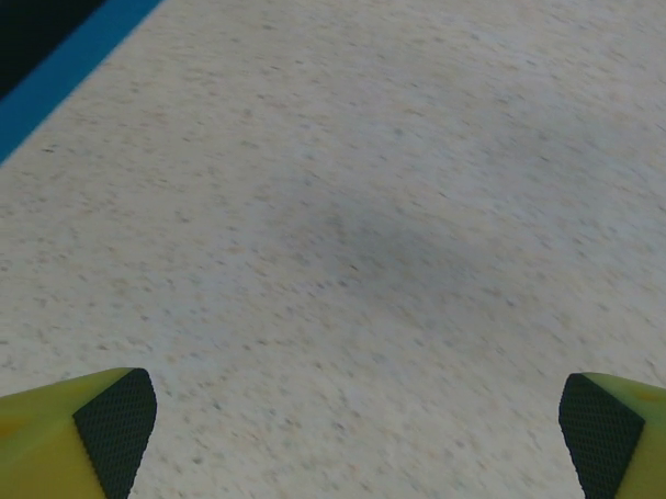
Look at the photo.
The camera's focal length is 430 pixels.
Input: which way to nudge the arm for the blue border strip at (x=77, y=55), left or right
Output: Left.
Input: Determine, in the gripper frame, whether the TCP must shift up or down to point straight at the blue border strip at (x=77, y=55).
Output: Up.
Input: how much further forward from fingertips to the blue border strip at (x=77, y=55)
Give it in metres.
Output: 0.283 metres.
